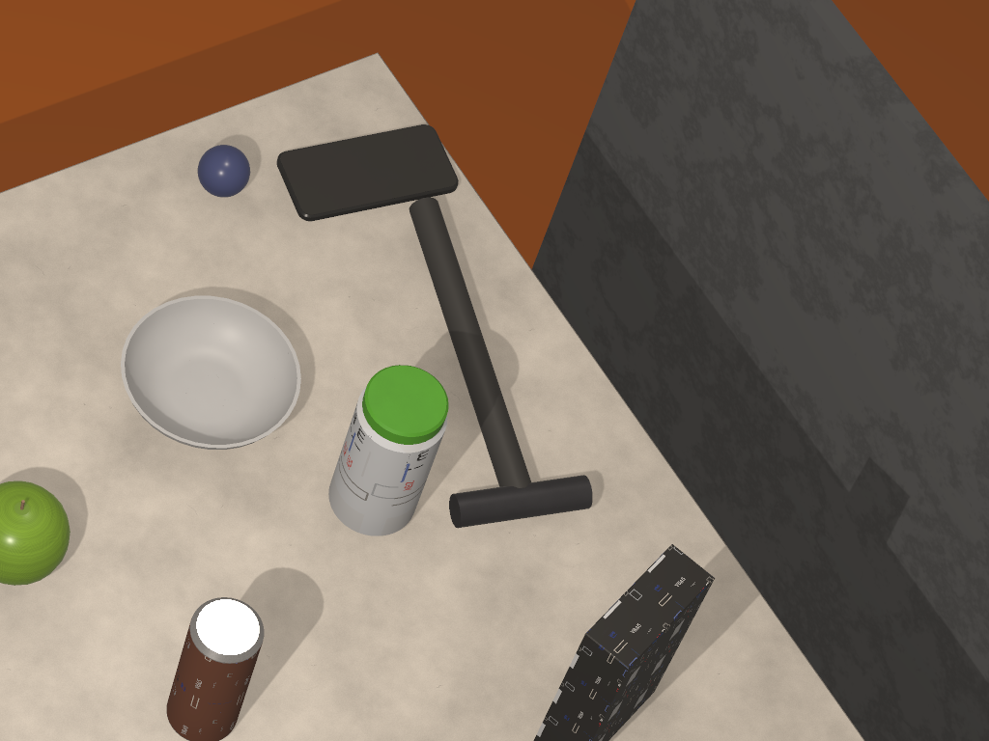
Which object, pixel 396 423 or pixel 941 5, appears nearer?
pixel 396 423

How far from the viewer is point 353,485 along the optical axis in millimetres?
2621

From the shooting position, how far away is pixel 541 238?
3632 millimetres

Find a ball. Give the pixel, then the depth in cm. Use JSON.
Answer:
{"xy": [223, 171], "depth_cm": 278.4}

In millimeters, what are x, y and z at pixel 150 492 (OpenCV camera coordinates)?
(-264, 94, 2650)

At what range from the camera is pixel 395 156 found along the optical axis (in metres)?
2.867

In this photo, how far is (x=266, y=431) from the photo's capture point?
266.8 centimetres

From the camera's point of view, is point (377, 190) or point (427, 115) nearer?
point (377, 190)

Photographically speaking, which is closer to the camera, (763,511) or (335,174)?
(335,174)

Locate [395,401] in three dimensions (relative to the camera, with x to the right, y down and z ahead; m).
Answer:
(-0.073, 0.023, 2.562)

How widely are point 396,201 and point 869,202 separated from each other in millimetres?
415

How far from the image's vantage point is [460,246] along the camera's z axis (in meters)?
2.841

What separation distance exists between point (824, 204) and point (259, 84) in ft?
2.826

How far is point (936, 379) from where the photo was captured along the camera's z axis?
296.2cm

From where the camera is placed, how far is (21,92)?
359.3 centimetres

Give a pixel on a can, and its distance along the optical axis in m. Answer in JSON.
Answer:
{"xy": [214, 670], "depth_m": 2.445}

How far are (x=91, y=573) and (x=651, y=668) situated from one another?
0.428 meters

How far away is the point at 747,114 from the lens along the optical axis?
3.062m

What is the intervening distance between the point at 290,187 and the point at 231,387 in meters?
0.203
